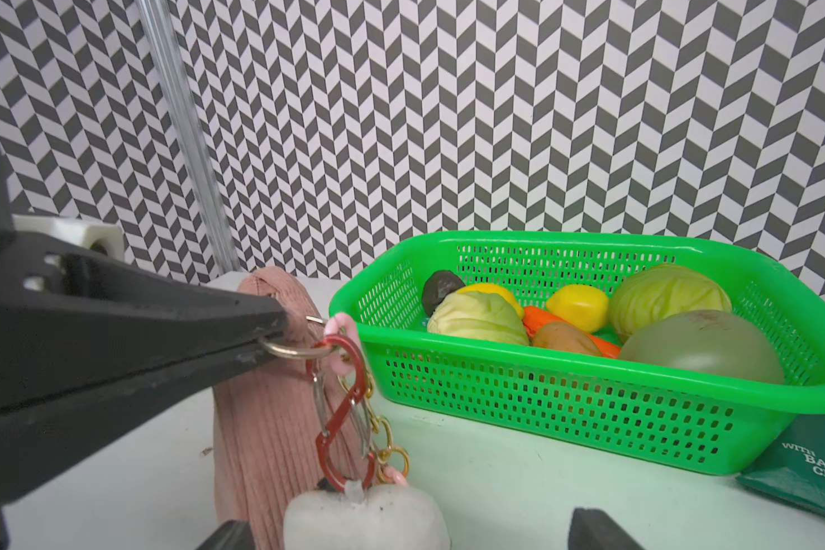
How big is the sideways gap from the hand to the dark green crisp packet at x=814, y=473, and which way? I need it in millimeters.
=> 273 millimeters right
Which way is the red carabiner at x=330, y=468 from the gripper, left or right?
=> Left
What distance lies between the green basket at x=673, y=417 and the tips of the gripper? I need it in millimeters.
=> Around 246 millimeters
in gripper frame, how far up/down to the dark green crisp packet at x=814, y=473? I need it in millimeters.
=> 104 millimeters down
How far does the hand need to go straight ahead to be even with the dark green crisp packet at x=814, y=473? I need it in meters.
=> Around 0.109 meters
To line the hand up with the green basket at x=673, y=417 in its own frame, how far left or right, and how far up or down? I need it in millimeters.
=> 191 millimeters right and 82 millimeters down
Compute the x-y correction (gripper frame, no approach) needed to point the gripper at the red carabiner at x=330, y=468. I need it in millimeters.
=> 22 millimeters left and 26 millimeters down
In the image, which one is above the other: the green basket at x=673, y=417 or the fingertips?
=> The green basket at x=673, y=417
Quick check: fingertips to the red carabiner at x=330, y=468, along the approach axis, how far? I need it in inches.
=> Around 1.6 inches
